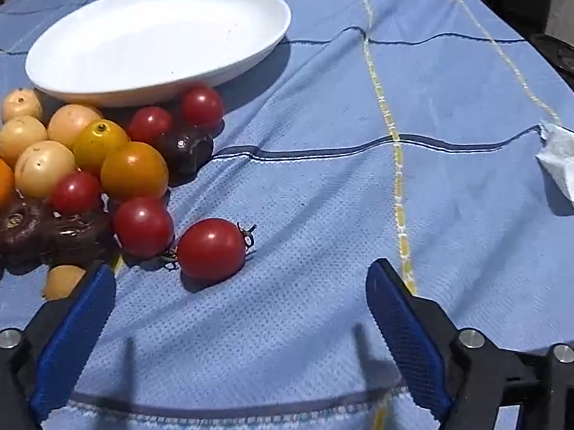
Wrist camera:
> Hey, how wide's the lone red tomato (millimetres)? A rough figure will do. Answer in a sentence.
A grasp on the lone red tomato requires a jaw opening of about 31 mm.
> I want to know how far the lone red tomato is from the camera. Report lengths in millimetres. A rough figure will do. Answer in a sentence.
The lone red tomato appears at a camera distance of 159 mm.
